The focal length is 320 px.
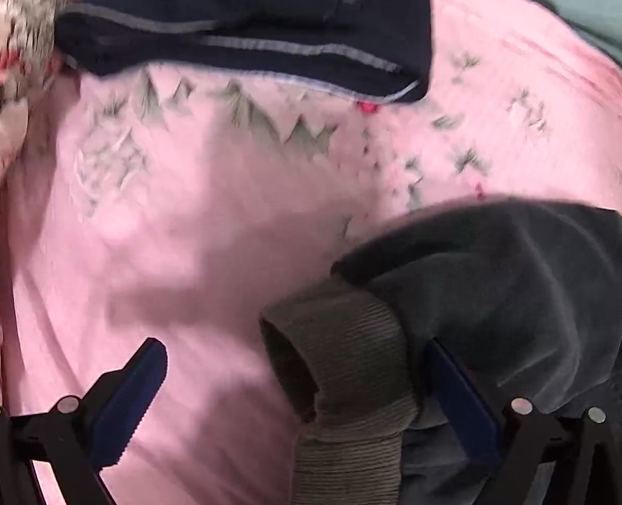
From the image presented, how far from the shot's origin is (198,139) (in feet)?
0.522

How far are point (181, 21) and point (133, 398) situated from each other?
0.180 m

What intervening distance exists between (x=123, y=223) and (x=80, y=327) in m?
0.064

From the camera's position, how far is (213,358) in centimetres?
14.2

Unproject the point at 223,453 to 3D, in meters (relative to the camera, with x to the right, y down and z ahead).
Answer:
(-0.043, 0.103, 0.132)

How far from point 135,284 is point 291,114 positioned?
12.6 cm

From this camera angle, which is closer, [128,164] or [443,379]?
[443,379]

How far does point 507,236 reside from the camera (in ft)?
0.408

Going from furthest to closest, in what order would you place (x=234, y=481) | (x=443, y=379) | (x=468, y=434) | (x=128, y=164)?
(x=128, y=164), (x=234, y=481), (x=443, y=379), (x=468, y=434)

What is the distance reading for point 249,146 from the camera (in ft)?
0.530

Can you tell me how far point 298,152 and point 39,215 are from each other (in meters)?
0.168

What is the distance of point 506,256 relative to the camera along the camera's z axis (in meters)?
0.120

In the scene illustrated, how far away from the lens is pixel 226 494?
4.99 inches

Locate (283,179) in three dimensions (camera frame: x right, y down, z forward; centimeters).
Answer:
(-1.4, -3.8, 16.1)

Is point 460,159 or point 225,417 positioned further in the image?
point 460,159

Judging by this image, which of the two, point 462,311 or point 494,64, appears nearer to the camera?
point 462,311

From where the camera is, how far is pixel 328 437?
0.296 feet

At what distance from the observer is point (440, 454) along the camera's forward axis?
12.1 centimetres

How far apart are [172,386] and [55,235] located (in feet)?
0.375

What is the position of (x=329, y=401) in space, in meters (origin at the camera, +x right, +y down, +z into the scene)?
(0.006, 0.048, 0.093)

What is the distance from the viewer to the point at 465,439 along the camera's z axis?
0.072m

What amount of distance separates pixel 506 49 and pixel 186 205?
11.75 inches

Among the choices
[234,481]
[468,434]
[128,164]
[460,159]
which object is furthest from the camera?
[460,159]
